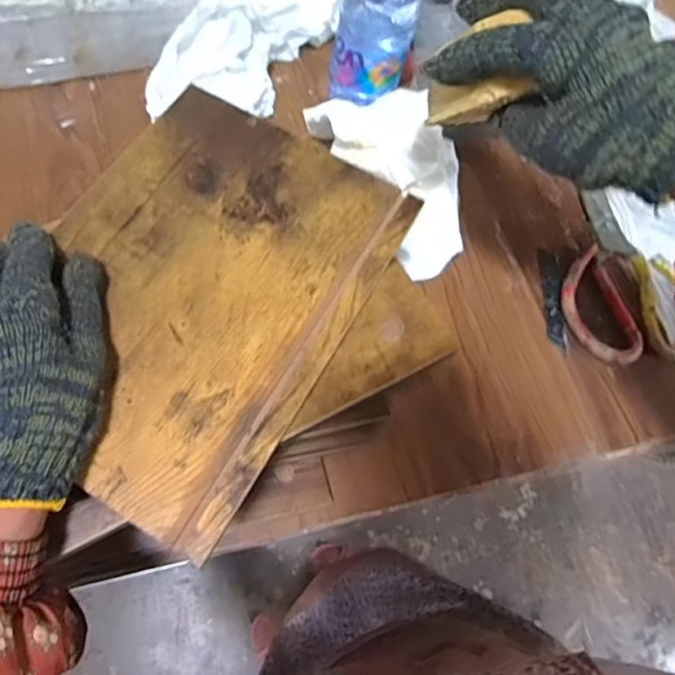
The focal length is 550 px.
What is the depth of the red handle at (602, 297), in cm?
48.7
